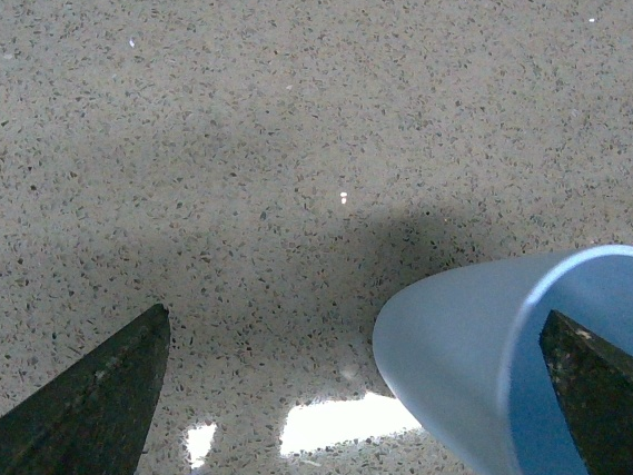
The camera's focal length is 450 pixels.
So how far is point 164,281 from point 627,101? [m]
=> Approximately 0.281 meters.
How far off is point 164,281 from whoever took this picture? [m]
=> Approximately 0.203 meters.
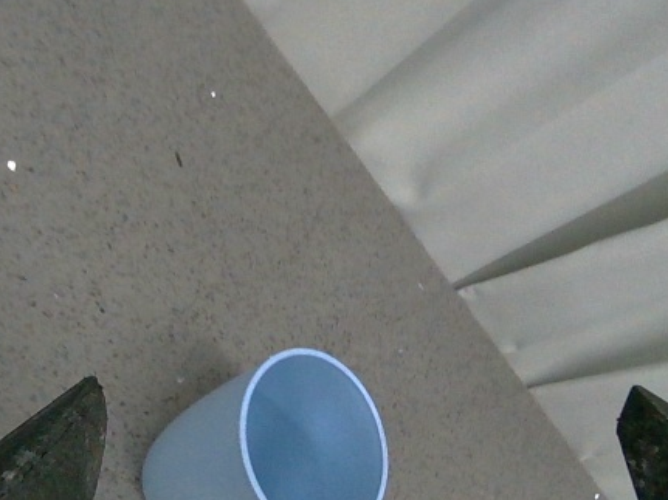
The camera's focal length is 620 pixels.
So how far is point 651,336 from point 154,260? [m]
=> Approximately 0.434 meters.
How far off is point 575,157 from whoever took this picture? [m]
=> Approximately 0.484 meters.
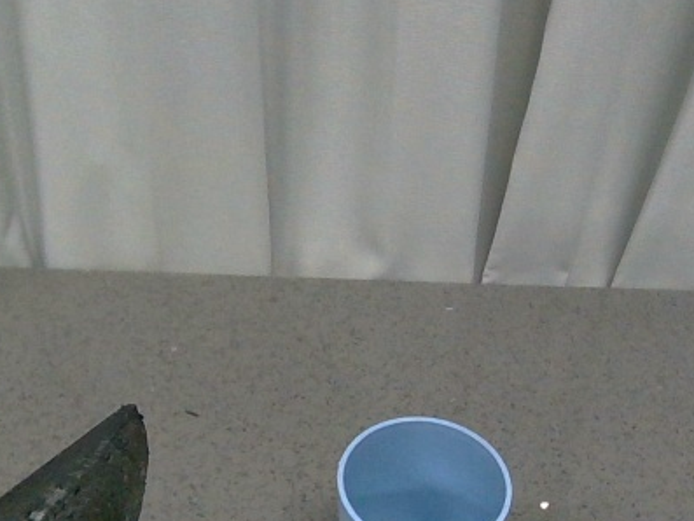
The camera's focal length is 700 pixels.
So how far is point 534,385 from point 385,345? [m]
=> Approximately 0.123 meters.
How far off is point 486,326 from whoever took this picture? [m]
=> Approximately 0.603 meters.
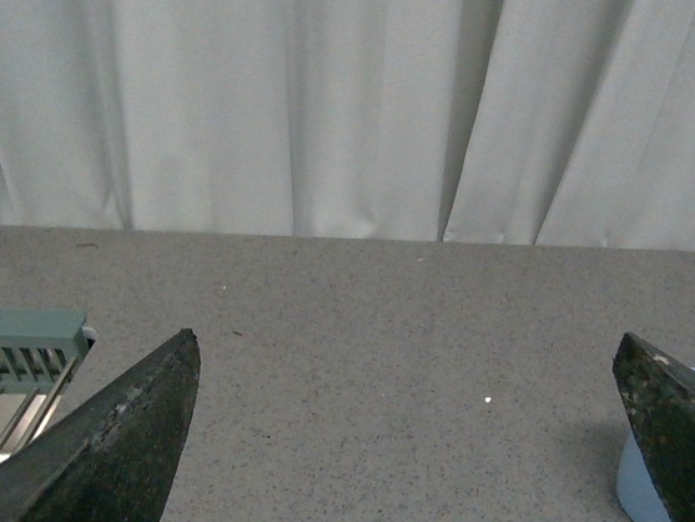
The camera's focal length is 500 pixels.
So how far is point 26,447 from point 184,31? [m]
=> Approximately 0.540 meters.
How far off is point 184,31 from whoever took this picture? [m]
=> Approximately 0.521 meters.
